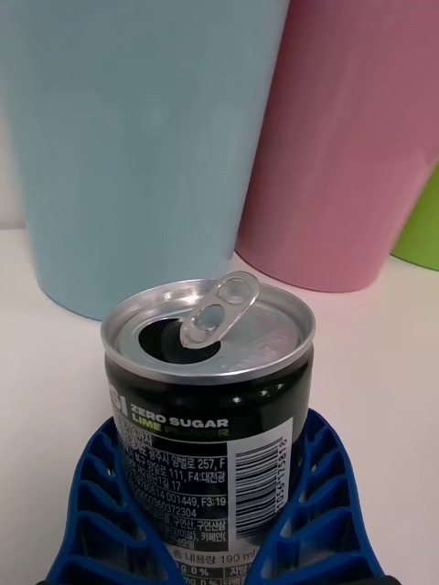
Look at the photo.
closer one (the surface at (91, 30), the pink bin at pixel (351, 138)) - the surface at (91, 30)
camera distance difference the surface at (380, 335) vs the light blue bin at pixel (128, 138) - 0.104 m
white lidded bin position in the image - can't see any white lidded bin
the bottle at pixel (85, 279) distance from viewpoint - no bottle in view
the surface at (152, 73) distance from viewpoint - 0.154 m
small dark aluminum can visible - YES
